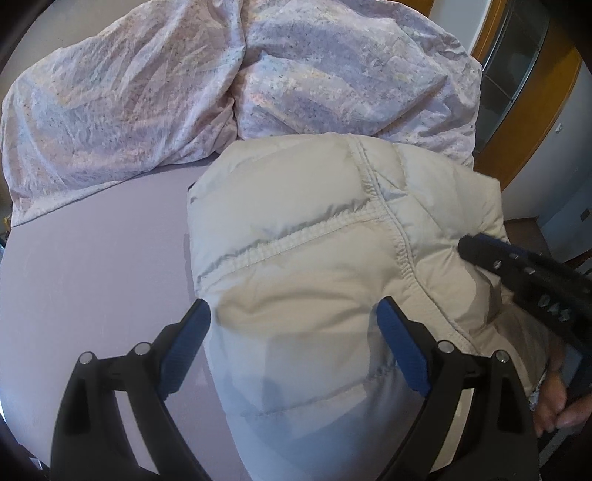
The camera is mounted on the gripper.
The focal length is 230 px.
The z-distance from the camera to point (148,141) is 26.5 cm.
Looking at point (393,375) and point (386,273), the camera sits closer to point (393,375).
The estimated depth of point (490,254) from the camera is 10.7 cm.
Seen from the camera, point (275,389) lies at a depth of 9.9 cm.
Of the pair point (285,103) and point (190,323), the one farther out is point (285,103).
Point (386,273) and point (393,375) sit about 5.9 cm from each other.
